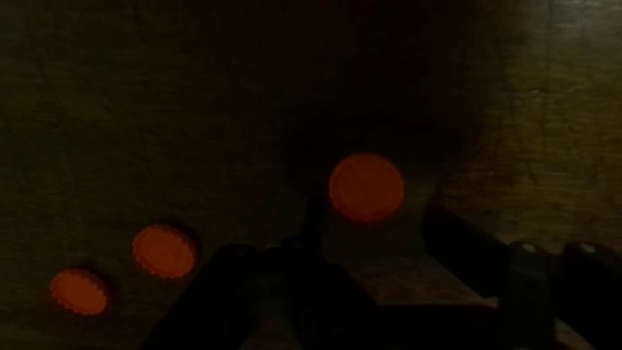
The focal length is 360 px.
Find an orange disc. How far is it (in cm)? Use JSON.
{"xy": [366, 183], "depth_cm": 14.2}
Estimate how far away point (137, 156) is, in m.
0.163
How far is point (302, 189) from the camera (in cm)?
16.1
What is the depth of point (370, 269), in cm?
17.8
